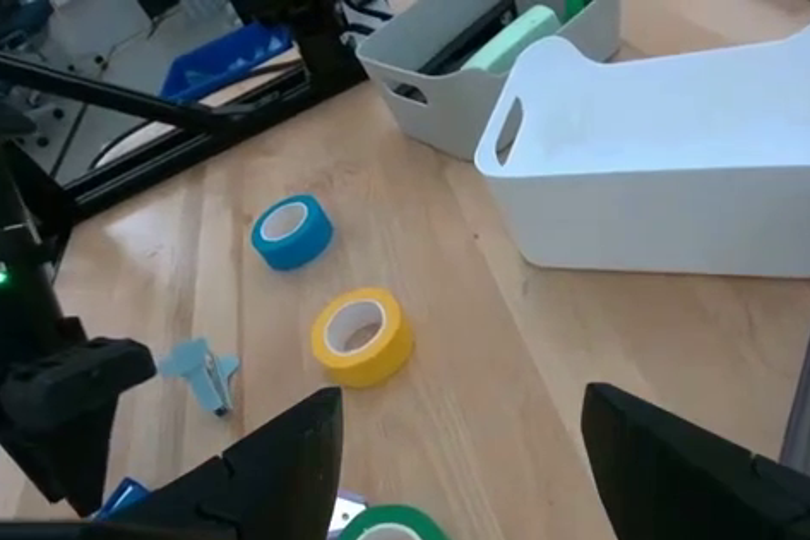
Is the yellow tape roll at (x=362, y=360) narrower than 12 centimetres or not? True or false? true
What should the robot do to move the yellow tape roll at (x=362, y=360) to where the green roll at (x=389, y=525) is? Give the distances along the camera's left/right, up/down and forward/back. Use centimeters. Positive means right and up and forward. 1.8, -7.1, -6.9
